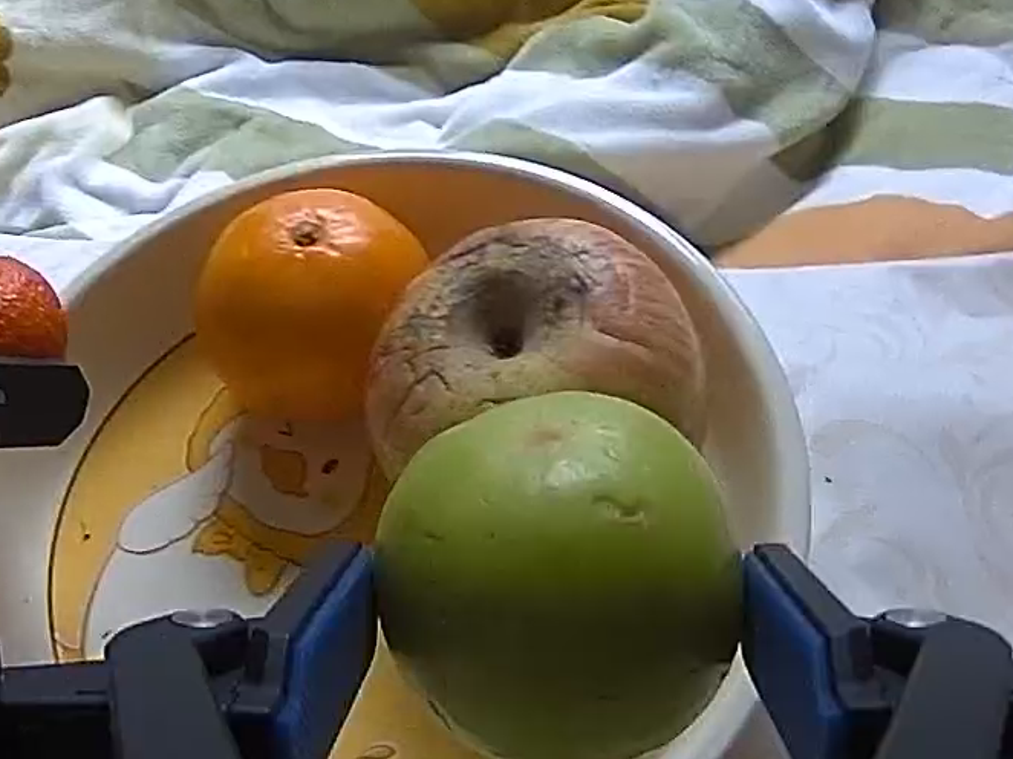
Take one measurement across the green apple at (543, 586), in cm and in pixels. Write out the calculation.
Real size ≈ 4.1 cm
Edge pixels: (383, 627), (730, 540)
Size in pixels = √((730 - 383)² + (627 - 540)²) = 358 px
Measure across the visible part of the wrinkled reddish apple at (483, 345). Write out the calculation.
Real size ≈ 6.5 cm
Edge pixels: (371, 360), (690, 319)
Size in pixels = √((690 - 371)² + (360 - 319)²) = 322 px
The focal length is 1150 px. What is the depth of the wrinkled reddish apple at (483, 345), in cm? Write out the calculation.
Distance = focal length × real size / size in pixels = 1150 × 6.5 / 322 = 23.2 cm
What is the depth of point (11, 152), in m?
0.65
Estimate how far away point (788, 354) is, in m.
0.30
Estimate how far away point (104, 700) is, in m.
0.09
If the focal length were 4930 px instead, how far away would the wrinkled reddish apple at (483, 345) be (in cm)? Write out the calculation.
Distance = focal length × real size / size in pixels = 4930 × 6.5 / 322 = 99.5 cm
